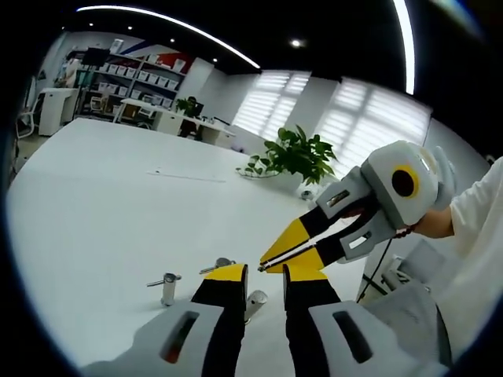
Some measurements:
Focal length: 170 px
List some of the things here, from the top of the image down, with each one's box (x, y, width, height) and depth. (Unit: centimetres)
- white window blind: [233, 71, 77, 70]; 345.8 cm
- white storage box: [157, 76, 12, 11]; 335.8 cm
- white window blind: [317, 79, 114, 100]; 213.1 cm
- white desk: [113, 98, 122, 50]; 230.6 cm
- green potted plant: [237, 125, 99, 65]; 82.3 cm
- metal cylinder: [161, 273, 21, 33]; 12.5 cm
- metal cylinder: [244, 290, 24, 34]; 15.4 cm

